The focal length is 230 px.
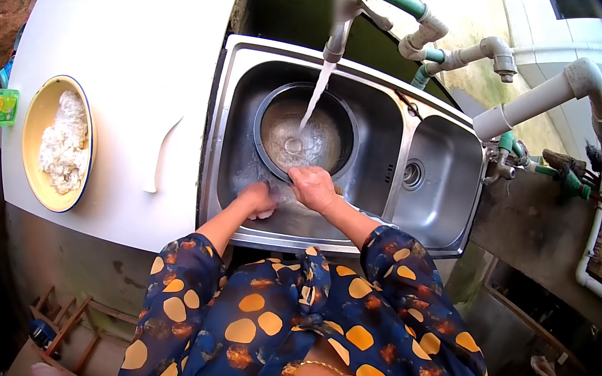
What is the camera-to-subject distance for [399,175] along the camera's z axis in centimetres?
51.5

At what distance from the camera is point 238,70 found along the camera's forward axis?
39.4 centimetres

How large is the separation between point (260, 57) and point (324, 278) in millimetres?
399

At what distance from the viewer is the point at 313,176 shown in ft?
1.42

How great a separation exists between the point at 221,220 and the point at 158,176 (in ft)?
0.49

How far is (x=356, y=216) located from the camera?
40.4cm

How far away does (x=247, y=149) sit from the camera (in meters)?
0.60

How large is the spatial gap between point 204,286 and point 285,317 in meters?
0.13

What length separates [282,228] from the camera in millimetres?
600

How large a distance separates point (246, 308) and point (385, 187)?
43.2 centimetres

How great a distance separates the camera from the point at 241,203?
1.426 ft

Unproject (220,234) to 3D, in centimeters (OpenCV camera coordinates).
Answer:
(-13.7, 7.9, 37.2)

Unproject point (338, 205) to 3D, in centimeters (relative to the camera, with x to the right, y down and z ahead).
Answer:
(7.0, 3.3, 42.7)

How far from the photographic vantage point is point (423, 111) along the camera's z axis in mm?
487

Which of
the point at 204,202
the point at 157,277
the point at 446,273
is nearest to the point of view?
the point at 157,277

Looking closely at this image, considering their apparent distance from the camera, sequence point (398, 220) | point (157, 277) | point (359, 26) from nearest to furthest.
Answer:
point (157, 277) < point (359, 26) < point (398, 220)

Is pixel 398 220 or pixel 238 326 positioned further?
pixel 398 220

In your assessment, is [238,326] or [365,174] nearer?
[238,326]

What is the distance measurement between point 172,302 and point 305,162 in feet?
1.60

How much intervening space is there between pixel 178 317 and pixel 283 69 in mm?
738

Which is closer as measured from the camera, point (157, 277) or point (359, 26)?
point (157, 277)

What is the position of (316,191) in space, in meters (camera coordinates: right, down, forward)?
(0.028, 0.006, 0.431)

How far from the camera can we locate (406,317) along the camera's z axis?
0.22 meters
